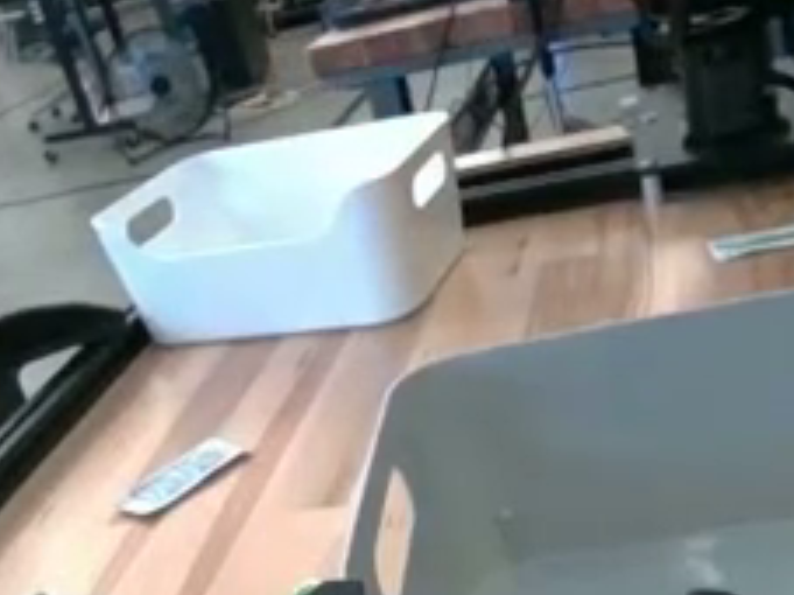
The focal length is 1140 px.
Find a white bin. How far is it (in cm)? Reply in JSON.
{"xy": [250, 211], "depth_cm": 77.2}
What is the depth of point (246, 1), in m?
3.816
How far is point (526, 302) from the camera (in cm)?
61.9
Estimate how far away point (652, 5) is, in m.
0.678
